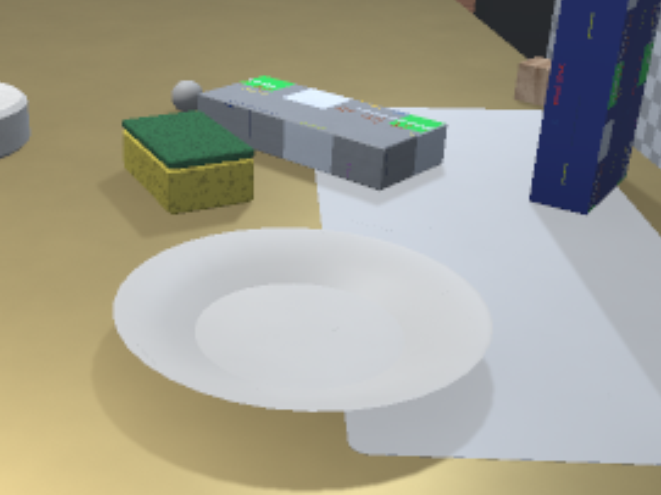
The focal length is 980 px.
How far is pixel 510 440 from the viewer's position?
0.418m

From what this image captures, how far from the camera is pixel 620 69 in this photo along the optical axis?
615mm

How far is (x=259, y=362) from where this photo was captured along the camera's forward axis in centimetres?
45.1

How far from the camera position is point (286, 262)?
0.535m

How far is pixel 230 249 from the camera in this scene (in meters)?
0.533

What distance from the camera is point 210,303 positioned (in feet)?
1.637

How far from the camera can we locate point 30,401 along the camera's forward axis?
1.366 feet

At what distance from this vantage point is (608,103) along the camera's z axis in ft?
2.011
